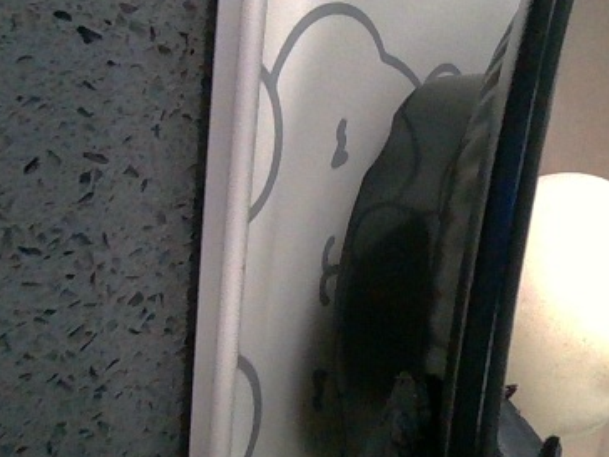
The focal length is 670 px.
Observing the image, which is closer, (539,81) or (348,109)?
(539,81)

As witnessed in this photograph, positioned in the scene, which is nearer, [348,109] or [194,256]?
[194,256]

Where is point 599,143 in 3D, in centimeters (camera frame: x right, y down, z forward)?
(9.3, -2.7, 20.3)

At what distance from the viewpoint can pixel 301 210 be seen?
0.135m

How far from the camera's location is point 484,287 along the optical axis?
0.226 ft

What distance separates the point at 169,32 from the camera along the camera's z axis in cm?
10.8

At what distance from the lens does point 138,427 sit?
0.116 meters

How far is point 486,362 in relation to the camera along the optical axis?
2.73 inches

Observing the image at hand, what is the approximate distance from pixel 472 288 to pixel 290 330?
0.074m

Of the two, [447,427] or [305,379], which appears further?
[305,379]

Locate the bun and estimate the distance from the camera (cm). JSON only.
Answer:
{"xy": [584, 305], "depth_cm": 12.8}

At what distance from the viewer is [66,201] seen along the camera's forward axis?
0.322ft

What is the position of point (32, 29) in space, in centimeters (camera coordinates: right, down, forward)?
(-3.5, -2.6, 9.0)

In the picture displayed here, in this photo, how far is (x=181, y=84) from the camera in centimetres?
11.1

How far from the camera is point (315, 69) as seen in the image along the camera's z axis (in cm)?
13.2

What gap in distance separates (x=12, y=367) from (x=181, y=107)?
4.7cm

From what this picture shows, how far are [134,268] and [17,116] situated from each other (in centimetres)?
3.0

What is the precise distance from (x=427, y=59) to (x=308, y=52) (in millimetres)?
50
